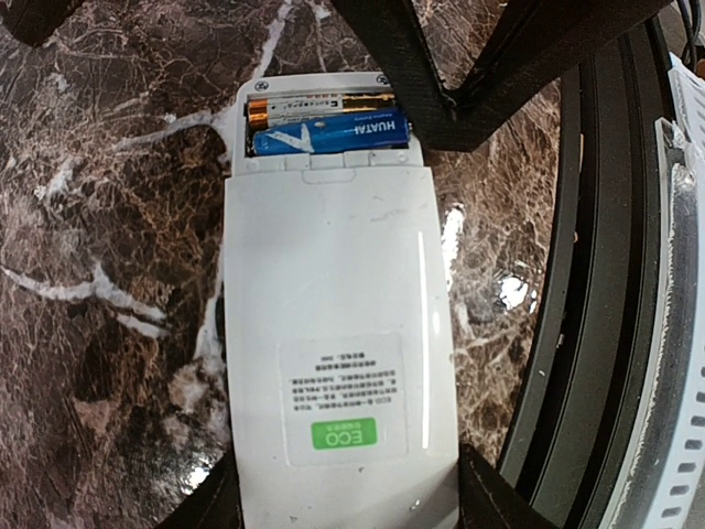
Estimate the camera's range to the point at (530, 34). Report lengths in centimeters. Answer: 6.3
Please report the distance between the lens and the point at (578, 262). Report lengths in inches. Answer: 4.5
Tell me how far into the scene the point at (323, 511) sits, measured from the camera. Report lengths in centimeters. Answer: 7.8
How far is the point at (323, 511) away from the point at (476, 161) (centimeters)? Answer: 11.3
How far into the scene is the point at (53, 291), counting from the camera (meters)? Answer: 0.098
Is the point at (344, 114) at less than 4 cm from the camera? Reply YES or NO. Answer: NO
